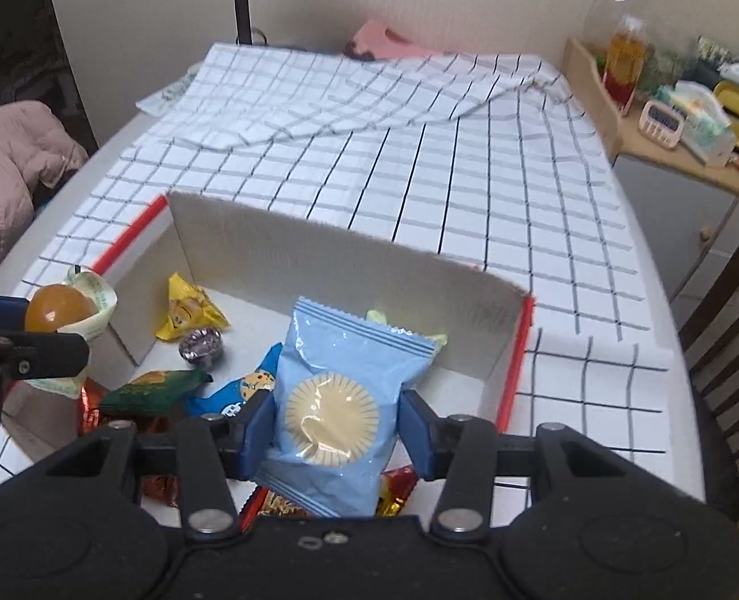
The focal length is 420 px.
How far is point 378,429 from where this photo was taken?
0.139 m

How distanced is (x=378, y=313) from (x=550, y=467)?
240 millimetres

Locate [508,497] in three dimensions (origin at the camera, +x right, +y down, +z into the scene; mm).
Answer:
(99, 137, 263)

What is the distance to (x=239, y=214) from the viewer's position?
0.291m

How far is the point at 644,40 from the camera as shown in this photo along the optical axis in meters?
0.503

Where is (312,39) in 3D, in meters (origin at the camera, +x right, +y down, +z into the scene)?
(-0.116, -0.572, 0.799)

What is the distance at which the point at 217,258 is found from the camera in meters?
0.334

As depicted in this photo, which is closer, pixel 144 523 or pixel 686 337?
pixel 144 523

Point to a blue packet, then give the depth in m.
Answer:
(338,414), 0.140 m

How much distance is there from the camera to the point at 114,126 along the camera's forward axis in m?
1.010

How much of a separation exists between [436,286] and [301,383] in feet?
0.489

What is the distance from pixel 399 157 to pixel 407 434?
45.7 centimetres

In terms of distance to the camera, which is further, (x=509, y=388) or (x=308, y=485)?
(x=509, y=388)

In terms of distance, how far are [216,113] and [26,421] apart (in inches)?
21.44

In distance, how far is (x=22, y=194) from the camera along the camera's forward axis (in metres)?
0.693

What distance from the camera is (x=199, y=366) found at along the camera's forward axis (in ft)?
1.019

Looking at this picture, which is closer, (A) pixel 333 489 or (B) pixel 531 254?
(A) pixel 333 489

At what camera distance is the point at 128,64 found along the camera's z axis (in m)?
0.850
